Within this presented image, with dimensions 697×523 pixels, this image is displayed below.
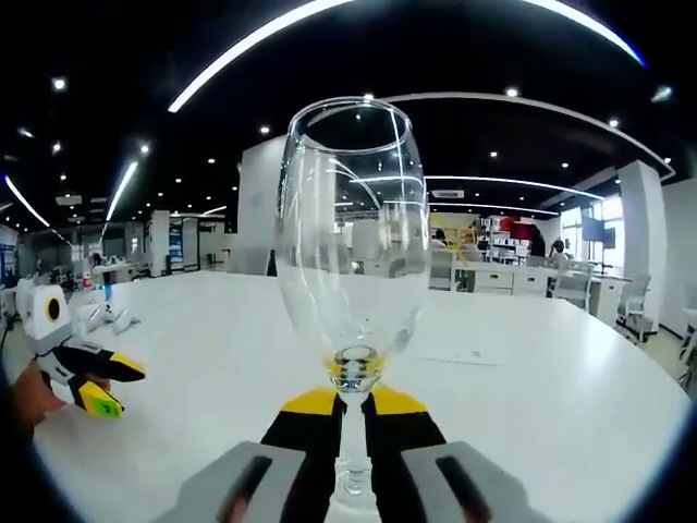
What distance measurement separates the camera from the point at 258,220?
9.151 feet

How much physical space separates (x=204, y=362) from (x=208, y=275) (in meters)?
1.231

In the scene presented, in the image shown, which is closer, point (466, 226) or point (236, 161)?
point (236, 161)

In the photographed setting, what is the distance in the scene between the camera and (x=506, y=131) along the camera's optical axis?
2.310 meters

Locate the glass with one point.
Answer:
[349, 241]

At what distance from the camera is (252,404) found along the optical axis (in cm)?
23.9

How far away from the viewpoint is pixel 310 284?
0.082 metres

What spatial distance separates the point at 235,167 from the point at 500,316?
4935 millimetres

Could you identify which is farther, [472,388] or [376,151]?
[472,388]

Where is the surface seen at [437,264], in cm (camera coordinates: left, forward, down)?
(-82.3, 209.4, -13.2)

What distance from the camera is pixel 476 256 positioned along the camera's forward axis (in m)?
3.702

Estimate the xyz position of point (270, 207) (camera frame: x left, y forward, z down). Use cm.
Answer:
(102.2, 271.3, -89.7)

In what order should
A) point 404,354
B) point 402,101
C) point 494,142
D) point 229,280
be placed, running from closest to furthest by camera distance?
point 404,354 → point 229,280 → point 402,101 → point 494,142

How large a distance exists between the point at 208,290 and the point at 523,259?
5.401m

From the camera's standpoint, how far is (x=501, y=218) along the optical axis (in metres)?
5.000

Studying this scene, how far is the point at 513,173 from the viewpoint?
12.037 feet

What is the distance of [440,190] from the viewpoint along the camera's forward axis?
17.131 feet

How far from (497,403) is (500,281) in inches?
83.34
